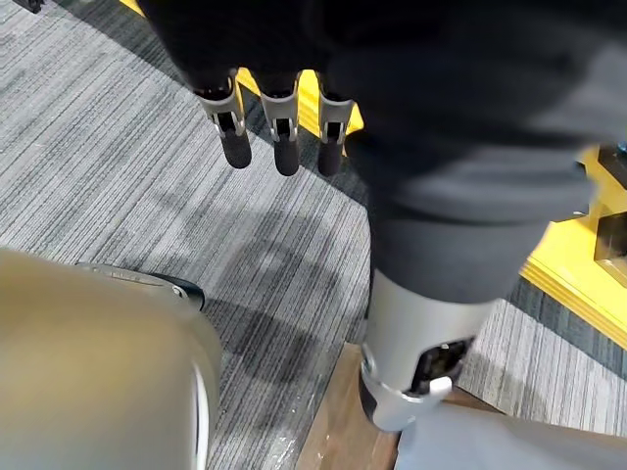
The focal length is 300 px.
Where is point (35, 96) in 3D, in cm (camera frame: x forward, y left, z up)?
(53.3, 52.0, 26.7)

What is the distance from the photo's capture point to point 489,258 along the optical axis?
6.7 centimetres

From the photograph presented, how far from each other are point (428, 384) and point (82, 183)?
638 millimetres

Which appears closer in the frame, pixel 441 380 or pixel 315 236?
pixel 441 380

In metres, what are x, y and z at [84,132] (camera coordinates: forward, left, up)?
(0.538, 0.431, 0.201)

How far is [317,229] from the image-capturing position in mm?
615

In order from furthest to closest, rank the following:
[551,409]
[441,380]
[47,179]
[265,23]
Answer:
1. [551,409]
2. [47,179]
3. [441,380]
4. [265,23]

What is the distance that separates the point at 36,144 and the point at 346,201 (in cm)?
57.5

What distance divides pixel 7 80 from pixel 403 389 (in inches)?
31.97

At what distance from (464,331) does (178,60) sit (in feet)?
0.34

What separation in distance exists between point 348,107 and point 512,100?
0.291 feet

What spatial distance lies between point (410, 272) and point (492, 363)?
28.27 inches

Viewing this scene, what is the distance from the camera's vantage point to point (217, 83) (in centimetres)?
10.5

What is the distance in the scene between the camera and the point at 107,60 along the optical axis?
584 millimetres

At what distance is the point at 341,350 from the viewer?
57.6 cm

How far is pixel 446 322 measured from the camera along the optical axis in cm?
7.8

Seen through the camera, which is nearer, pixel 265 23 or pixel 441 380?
pixel 265 23

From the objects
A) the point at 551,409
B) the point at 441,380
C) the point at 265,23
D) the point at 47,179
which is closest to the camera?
the point at 265,23

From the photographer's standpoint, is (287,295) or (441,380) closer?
(441,380)

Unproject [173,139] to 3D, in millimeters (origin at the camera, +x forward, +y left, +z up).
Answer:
(578, 288, 202)

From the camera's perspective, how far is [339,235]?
628 millimetres

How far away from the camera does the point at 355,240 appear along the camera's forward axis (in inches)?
25.03

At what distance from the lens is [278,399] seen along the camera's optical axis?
52.9cm
